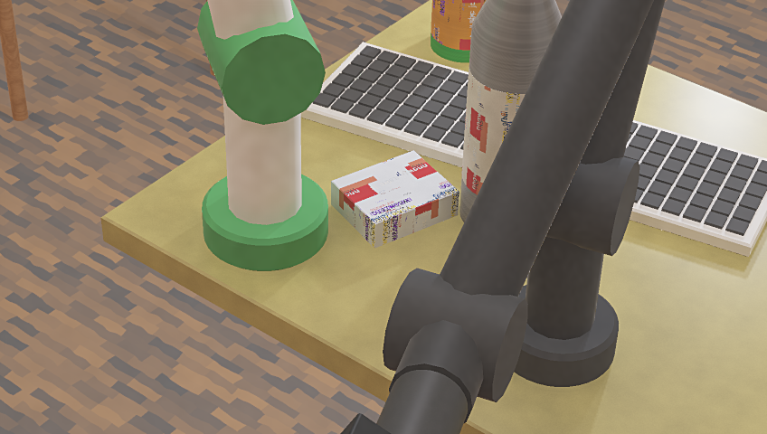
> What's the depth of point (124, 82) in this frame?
2.92 meters.
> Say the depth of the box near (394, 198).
1.32 meters.
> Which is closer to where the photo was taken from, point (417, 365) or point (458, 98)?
Point (417, 365).
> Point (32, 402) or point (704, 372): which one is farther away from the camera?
Point (32, 402).
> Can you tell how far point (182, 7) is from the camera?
3.14 meters.
